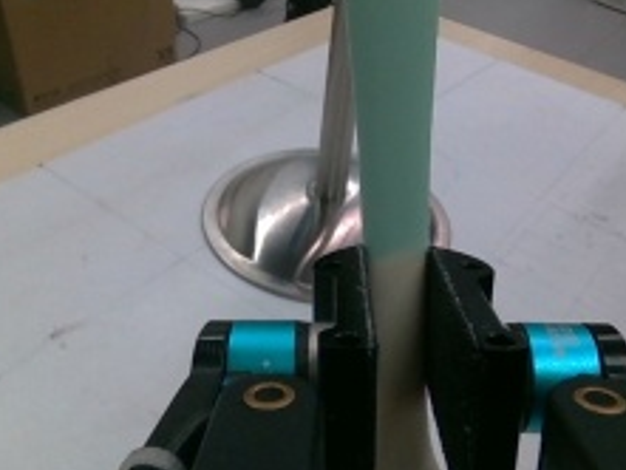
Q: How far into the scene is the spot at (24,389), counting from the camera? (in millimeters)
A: 266 millimeters.
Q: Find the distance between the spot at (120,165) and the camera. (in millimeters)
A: 404 millimeters.
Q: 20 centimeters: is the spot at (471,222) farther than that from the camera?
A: Yes.
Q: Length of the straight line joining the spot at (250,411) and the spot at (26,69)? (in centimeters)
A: 177 centimeters.
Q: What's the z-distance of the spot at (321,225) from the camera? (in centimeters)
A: 36 centimeters.
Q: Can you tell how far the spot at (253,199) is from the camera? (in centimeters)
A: 38 centimeters.
